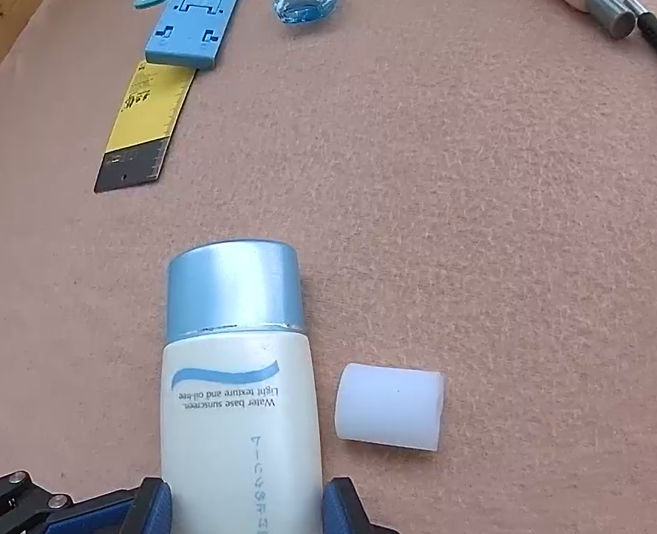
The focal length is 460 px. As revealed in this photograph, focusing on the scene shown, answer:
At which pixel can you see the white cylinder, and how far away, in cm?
[391, 407], 11.6 cm

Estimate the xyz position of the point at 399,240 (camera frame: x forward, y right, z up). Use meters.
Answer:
(0.146, 0.023, 0.009)

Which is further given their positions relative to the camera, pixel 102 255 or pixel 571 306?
pixel 102 255

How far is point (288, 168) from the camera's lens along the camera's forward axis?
0.172m

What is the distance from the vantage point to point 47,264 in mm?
215

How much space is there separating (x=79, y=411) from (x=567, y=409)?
0.190 m

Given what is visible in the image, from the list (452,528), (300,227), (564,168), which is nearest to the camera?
(452,528)

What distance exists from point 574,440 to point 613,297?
42 millimetres

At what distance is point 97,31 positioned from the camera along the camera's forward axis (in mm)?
301

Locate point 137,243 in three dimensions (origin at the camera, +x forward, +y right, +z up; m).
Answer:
(0.190, -0.083, 0.013)

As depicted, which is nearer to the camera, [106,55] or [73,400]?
[73,400]

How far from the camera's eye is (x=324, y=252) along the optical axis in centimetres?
15.4

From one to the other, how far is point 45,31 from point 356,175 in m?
0.425

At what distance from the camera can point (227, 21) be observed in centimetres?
22.0

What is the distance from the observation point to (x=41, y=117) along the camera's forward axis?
285 millimetres

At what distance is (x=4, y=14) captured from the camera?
394 mm

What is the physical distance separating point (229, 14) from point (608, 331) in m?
0.229

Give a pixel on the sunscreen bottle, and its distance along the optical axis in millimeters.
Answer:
[239, 422], 112 millimeters

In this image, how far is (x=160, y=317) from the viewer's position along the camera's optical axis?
170 mm
